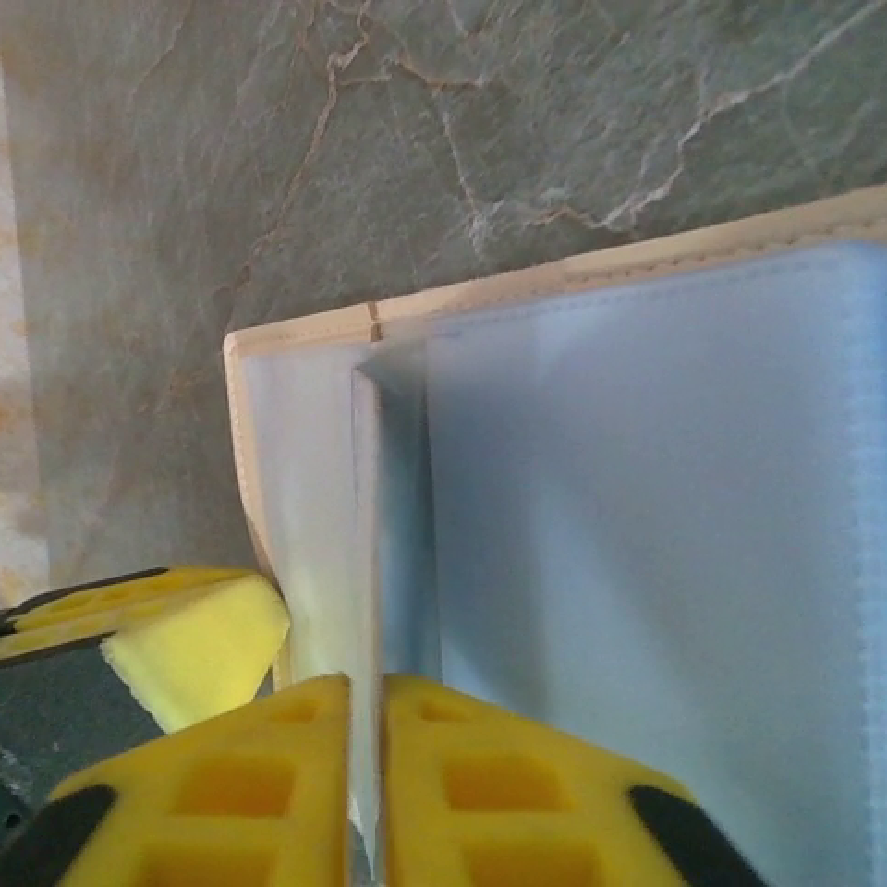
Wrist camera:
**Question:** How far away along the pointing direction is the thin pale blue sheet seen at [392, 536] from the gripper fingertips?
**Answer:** 0.034 metres

